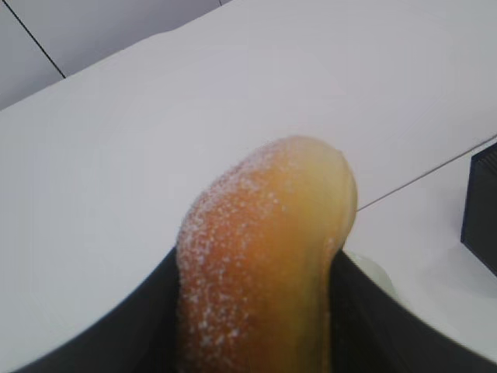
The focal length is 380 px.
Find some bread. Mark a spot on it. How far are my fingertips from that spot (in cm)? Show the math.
Where the fingertips would meet: at (255, 274), depth ~ 12.0 cm
Bread: at (261, 236), depth ~ 9.9 cm
Forward = object depth - fingertip depth = 9.9 - 12.0 = -2.1 cm
Right of the fingertips ~ 0.1 cm
Down from the fingertips ~ -1.5 cm
Total distance = sqrt(forward**2 + right**2 + down**2) = sqrt((-2.1)**2 + 0.1**2 + (-1.5)**2) = 2.6 cm
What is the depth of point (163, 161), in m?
0.526
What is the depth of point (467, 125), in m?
0.401
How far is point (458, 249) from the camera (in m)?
0.324
